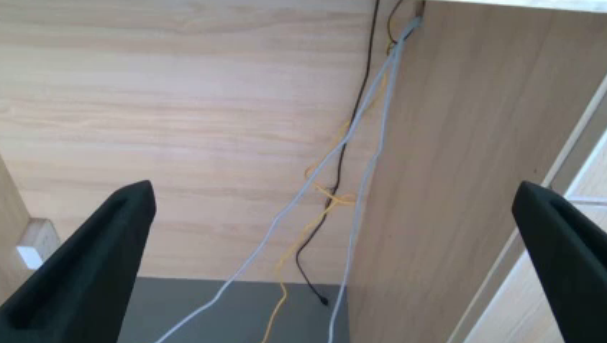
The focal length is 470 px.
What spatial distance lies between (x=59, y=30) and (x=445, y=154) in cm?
63.2

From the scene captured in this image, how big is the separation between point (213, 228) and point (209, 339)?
0.849ft

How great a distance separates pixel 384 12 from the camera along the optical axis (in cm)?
76.1

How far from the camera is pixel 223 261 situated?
1.171m

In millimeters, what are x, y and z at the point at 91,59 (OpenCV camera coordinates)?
(-354, -183, 836)

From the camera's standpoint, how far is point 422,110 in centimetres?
68.4

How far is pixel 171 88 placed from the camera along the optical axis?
86.9cm

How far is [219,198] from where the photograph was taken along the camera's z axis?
103.5 centimetres

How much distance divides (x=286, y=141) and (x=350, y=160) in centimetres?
12.8

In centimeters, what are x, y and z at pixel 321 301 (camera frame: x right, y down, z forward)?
(4.4, 32.3, 117.8)

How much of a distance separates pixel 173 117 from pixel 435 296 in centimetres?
57.1

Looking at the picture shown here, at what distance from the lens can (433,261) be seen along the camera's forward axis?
1.948 feet

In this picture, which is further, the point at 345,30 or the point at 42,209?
the point at 42,209

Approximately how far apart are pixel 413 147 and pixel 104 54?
526 millimetres

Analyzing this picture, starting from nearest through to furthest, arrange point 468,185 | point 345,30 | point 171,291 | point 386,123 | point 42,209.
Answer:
point 468,185 < point 345,30 < point 386,123 < point 42,209 < point 171,291

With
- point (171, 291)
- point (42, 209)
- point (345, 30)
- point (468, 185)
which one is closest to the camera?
point (468, 185)

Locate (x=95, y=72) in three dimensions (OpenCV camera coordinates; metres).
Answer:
(-0.354, -0.165, 0.852)

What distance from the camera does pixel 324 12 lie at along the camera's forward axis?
2.556 feet

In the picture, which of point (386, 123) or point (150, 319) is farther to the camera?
point (150, 319)

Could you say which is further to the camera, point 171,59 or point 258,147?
point 258,147

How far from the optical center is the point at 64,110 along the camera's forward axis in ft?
2.958

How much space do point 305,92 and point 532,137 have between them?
522 mm

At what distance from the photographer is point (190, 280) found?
120.8 cm
